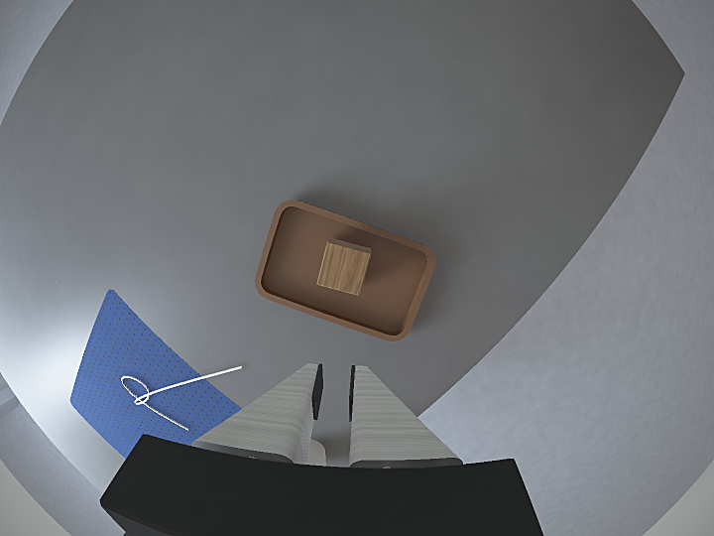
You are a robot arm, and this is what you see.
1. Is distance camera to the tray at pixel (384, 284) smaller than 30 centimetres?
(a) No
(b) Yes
(a) No
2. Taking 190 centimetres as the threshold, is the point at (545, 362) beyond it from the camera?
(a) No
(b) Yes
(a) No
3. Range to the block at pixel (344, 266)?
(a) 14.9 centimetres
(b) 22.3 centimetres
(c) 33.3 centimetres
(c) 33.3 centimetres
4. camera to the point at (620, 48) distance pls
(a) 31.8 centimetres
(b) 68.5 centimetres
(a) 31.8 centimetres
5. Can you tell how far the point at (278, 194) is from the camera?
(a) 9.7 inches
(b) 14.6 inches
(b) 14.6 inches
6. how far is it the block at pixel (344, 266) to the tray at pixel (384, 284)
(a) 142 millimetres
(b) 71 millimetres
(b) 71 millimetres
